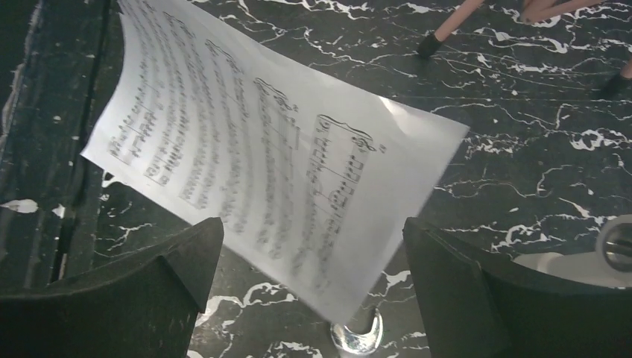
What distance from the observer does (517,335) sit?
2.75 inches

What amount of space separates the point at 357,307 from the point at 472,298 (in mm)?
225

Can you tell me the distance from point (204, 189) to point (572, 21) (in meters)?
0.505

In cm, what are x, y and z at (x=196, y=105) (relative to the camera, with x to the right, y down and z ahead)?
(-12.2, -7.8, 32.8)

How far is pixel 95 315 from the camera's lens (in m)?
0.070

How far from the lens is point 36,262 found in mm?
283

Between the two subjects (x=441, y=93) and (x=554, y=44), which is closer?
(x=441, y=93)

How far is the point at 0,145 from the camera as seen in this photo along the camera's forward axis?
0.304m

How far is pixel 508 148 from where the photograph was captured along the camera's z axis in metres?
0.356

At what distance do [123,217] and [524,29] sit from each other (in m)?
0.511

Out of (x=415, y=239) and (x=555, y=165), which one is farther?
(x=555, y=165)

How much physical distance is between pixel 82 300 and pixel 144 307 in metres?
0.024

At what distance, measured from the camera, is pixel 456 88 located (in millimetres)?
372

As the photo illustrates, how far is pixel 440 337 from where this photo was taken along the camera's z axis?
10.7 cm

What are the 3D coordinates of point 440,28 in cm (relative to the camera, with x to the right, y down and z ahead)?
(13.5, -16.8, 35.0)

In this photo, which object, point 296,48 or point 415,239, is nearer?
point 415,239

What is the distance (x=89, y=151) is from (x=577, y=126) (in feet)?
1.744

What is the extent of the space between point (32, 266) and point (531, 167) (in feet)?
1.641

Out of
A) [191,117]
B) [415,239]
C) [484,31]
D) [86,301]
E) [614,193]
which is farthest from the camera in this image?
[484,31]

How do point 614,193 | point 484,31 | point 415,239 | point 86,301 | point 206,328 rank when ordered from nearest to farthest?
1. point 86,301
2. point 415,239
3. point 206,328
4. point 614,193
5. point 484,31

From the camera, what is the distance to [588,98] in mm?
385

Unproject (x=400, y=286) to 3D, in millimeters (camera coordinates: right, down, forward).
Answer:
(79, 98, 303)

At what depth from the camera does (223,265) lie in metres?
0.294
